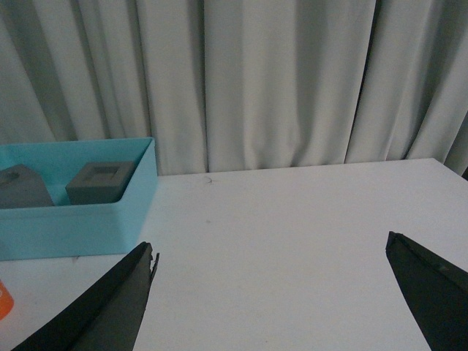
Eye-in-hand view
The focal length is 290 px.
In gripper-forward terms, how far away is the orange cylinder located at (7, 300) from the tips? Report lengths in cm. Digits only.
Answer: 16.7
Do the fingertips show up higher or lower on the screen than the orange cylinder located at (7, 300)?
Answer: Higher
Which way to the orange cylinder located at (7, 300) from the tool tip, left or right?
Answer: left
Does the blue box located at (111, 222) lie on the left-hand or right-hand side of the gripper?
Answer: left
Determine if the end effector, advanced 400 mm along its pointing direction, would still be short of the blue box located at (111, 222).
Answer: No
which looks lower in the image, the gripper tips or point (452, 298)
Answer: Point (452, 298)
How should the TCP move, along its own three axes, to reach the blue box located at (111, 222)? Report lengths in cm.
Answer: left: 18.7, then down: 19.6, then forward: 25.7
